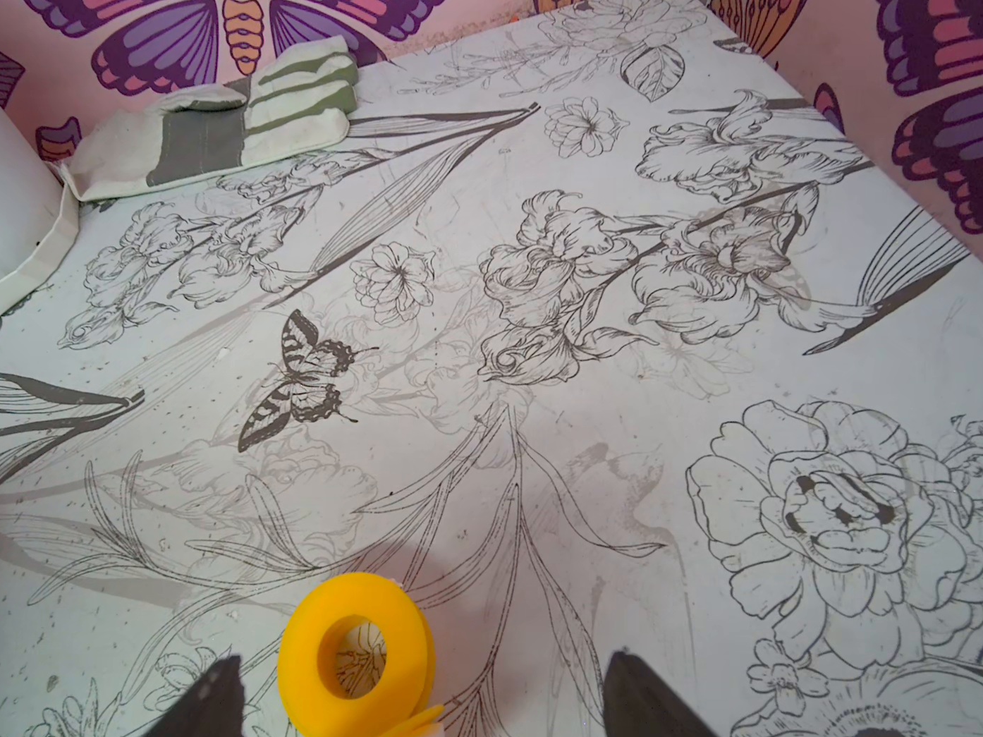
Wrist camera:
Question: how far ahead along the gripper direction is the tape at x=339, y=721
(Unit: centimeters) Format: JSON
Answer: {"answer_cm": 4.5}

Question: left shift needed to align gripper with the tape at x=339, y=721? Format: JSON
Answer: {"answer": true}

